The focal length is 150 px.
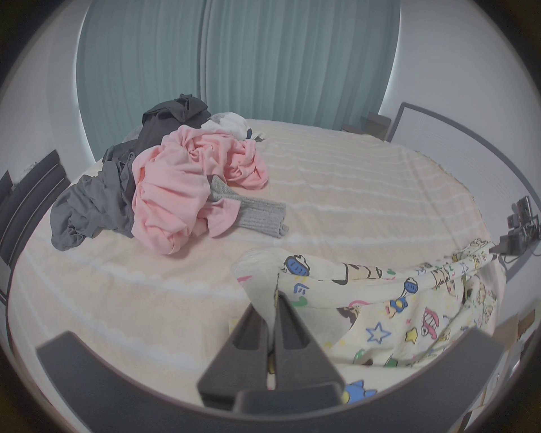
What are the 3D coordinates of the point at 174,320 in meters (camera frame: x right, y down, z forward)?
(-0.099, 0.107, 0.114)

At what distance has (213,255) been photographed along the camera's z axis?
0.579 feet

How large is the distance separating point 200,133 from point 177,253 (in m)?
0.191

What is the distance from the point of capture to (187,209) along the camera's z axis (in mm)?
150

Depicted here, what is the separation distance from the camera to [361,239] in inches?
8.64

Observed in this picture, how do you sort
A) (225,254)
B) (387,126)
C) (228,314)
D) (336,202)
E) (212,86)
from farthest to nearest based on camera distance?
(387,126)
(212,86)
(336,202)
(225,254)
(228,314)

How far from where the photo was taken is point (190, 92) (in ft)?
2.979

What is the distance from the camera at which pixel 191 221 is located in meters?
0.153

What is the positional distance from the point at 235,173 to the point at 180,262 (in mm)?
190

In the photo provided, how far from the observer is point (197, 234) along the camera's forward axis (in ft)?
0.594

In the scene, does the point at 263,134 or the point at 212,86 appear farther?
the point at 212,86

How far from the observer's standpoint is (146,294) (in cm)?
12.4

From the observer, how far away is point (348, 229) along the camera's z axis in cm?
23.3

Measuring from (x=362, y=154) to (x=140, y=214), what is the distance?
2.703 feet

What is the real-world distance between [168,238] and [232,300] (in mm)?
95

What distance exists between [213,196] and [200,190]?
1.49 inches

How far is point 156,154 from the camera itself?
0.551ft

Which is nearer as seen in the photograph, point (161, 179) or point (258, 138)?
point (161, 179)

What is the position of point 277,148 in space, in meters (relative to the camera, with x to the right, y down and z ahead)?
(0.023, -0.233, 0.475)

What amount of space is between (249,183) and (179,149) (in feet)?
0.465

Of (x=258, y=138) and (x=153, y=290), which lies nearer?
(x=153, y=290)

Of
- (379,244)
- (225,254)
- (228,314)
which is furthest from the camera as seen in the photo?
(379,244)

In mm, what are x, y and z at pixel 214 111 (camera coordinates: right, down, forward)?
(-493, -934, 1078)
